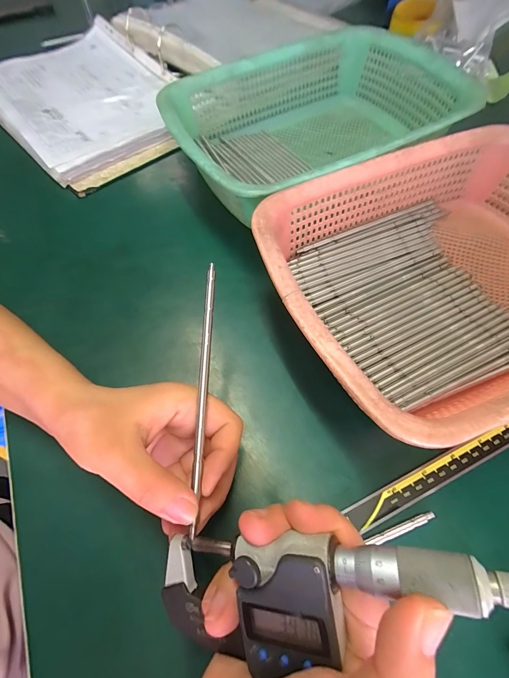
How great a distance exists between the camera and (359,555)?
125 millimetres

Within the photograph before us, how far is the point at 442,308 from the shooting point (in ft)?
0.881

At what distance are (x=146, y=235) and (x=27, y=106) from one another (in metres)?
0.272

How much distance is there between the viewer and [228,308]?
0.298 meters

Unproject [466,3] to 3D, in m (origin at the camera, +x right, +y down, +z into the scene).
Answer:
(0.313, -0.495, 0.460)

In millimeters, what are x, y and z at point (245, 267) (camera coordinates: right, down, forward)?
(-9, -72, 314)

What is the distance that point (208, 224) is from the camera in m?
0.352

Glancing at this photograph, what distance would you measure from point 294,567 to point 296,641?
3.1 centimetres

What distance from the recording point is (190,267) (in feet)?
1.045

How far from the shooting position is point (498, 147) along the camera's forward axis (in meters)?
0.289

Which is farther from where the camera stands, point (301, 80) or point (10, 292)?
point (301, 80)

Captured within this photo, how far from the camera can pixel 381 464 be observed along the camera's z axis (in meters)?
0.223

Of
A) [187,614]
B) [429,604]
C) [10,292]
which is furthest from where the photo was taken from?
[10,292]

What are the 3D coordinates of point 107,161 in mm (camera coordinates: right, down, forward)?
(-179, -215, 379)

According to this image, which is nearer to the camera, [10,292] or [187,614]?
[187,614]

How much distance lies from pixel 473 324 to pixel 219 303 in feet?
0.724

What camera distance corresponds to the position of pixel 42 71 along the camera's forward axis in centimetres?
45.2

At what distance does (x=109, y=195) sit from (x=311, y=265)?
0.855ft

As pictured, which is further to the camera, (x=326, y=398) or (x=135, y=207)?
(x=135, y=207)

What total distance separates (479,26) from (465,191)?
0.294 m

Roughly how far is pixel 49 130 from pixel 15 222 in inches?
5.78

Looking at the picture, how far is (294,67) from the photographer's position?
1.255 feet

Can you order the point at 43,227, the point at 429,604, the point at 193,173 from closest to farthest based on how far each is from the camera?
the point at 429,604
the point at 43,227
the point at 193,173
